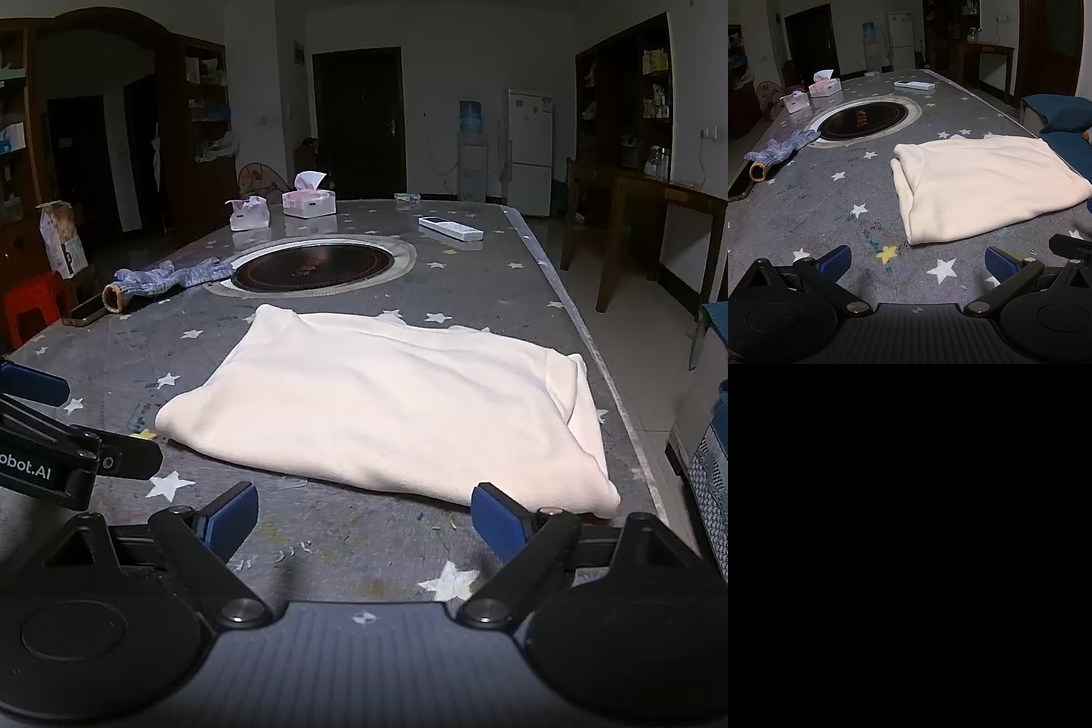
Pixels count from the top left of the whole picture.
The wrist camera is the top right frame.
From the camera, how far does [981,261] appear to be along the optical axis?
0.618ft

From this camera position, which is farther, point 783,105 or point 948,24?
point 948,24

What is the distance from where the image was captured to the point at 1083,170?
0.75 m

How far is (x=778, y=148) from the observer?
1.296 feet

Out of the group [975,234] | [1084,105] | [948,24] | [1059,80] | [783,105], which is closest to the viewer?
[975,234]

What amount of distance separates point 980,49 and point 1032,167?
7.141 feet

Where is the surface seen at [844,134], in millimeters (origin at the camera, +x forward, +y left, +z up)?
(442, 146, 106)

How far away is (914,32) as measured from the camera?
3.78 meters

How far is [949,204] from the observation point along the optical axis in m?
0.22

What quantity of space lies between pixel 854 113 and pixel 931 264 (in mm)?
476

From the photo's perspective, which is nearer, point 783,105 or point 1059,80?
point 1059,80

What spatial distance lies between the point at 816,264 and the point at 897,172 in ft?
0.63

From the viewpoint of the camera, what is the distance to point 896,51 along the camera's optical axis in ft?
12.42

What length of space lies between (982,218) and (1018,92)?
2.48 metres

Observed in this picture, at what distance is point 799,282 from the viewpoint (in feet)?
0.27

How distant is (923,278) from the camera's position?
0.18 m

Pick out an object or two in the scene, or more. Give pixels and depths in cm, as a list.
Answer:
- blue knit glove (782, 147): 40.0 cm
- phone (739, 186): 32.3 cm
- grey star-patterned table (811, 201): 27.6 cm
- blue sofa (1085, 146): 89.9 cm
- cream garment (990, 184): 23.8 cm
- round inset cooktop (864, 120): 49.6 cm

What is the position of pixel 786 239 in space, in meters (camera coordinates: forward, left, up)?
(0.227, 0.161, -0.071)
